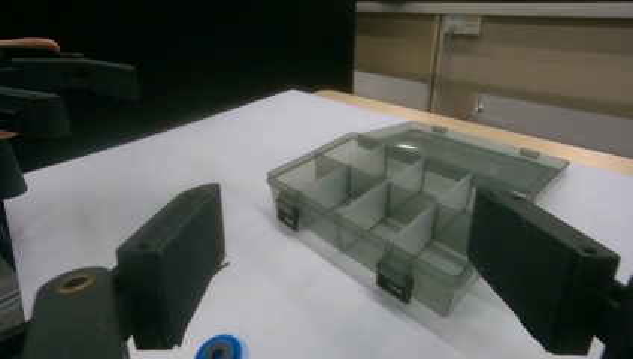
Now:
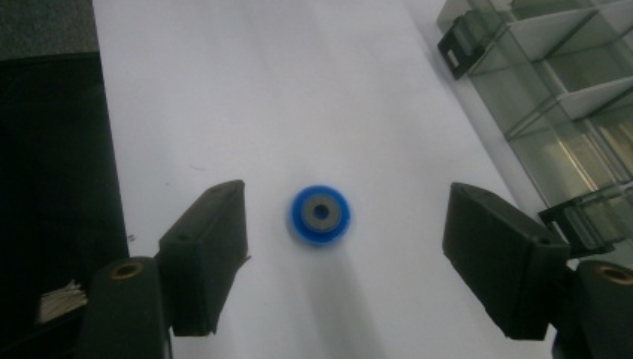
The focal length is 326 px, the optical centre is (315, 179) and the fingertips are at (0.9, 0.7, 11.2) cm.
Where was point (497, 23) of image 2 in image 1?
[295, 194]
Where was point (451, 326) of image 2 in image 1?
out of view
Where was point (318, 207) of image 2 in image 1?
[216, 350]
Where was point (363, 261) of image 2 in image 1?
out of view
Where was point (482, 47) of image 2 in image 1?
[296, 208]
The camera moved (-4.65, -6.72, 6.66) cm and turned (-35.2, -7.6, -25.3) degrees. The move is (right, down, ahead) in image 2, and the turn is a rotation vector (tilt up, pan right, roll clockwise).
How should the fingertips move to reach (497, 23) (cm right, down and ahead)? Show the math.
Same point in image 1: (295, 194)
Lens distortion: small
Without the rotation = (295, 194) rotated by (35.2, 7.6, 25.3) degrees = (384, -24)
Shift in x = 384 - 497 = -113 px
Pixels from centre = 384 - 315 = 69 px
Depth = (focal length * move right - pixels from centre * move ahead) / shift = (326 * (-4.65) - 69 * 6.66) / (-113) = (-1515.9 - 459.54) / (-113) = -1975.44 / (-113) = 17.5 cm
Right of the camera ~ 9.9 cm
Down from the camera ~ -8.5 cm
Offset = (right, down, depth) - fingertips = (9.9, -8.5, 17.5) - (0.9, 0.7, 11.2) = (9.0, -9.2, 6.3) cm
Between the fingers? no
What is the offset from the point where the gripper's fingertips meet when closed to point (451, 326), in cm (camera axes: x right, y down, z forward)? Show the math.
Same point in image 1: out of view, so can't triangulate
Depth by eye ~ 15.0 cm
Right of the camera = (x - centre x) * depth / focal length = (451 - 315) * 15.0 / 326 = 6.3 cm
Down from the camera = (y - centre y) * depth / focal length = (326 - 179) * 15.0 / 326 = 6.8 cm
Offset = (right, down, depth) - fingertips = (6.3, 6.8, 15.0) - (0.9, 0.7, 11.2) = (5.4, 6.1, 3.8) cm
Between the fingers? no
